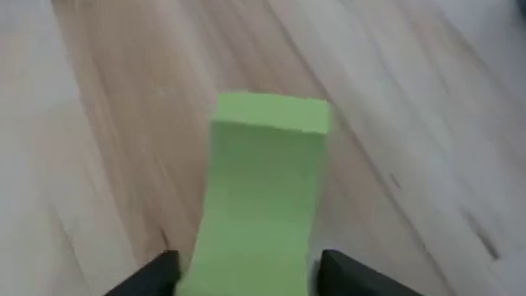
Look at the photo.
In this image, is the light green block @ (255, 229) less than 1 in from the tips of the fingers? Yes.
